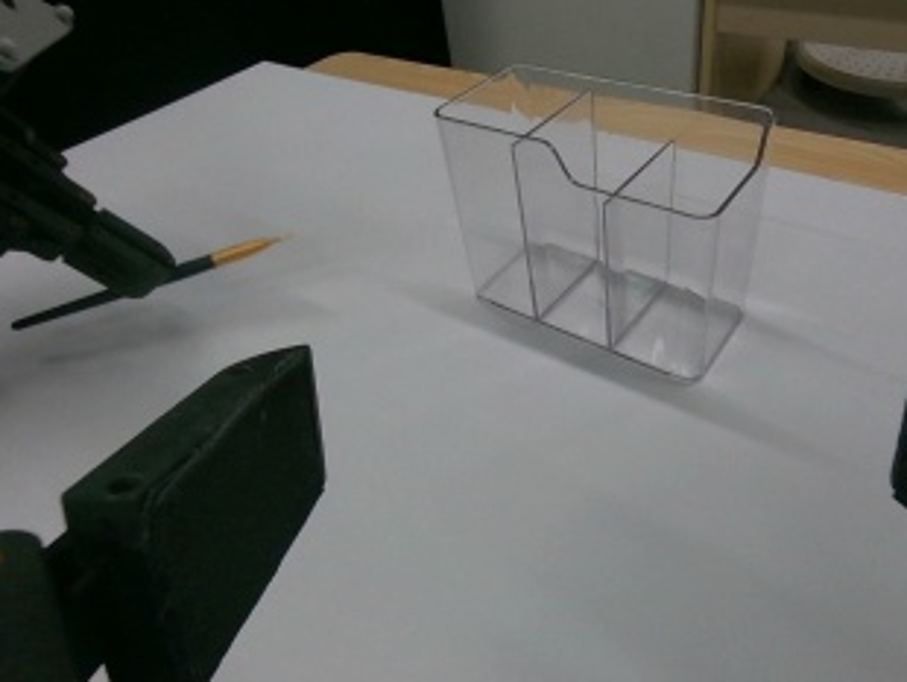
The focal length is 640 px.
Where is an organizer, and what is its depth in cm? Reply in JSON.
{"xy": [607, 171], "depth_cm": 29.6}
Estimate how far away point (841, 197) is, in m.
0.369
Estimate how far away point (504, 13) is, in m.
1.601
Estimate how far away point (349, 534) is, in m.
0.236
